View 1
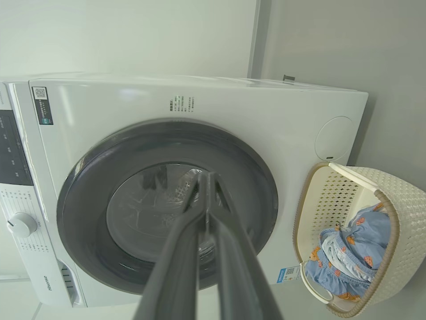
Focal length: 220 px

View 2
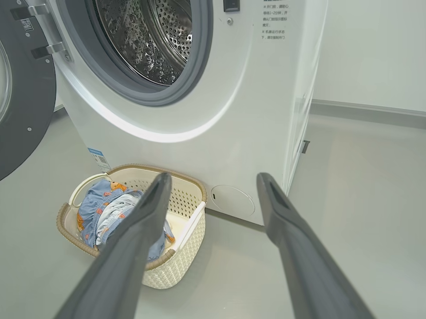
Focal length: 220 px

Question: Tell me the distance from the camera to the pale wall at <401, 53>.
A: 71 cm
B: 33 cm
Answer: A

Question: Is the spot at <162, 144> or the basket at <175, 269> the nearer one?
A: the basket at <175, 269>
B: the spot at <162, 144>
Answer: A

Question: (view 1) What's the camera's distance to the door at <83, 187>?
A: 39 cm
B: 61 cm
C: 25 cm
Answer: A

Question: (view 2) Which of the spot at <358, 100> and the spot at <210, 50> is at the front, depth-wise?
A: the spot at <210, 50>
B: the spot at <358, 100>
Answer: A

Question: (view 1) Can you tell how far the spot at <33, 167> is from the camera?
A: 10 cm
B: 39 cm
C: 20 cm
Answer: B

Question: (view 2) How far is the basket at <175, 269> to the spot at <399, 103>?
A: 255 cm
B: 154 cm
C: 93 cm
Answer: C

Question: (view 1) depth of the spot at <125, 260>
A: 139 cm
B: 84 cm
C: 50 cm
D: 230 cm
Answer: C

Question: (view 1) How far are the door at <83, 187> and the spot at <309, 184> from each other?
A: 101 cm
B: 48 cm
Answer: B

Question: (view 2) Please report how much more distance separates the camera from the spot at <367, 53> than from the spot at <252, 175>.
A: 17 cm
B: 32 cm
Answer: B

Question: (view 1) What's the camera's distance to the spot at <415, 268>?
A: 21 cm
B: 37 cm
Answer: B

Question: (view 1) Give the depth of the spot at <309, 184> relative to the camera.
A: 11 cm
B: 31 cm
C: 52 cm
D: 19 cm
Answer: C

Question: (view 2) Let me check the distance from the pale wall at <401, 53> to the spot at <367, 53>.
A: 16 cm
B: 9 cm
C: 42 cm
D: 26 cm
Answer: B

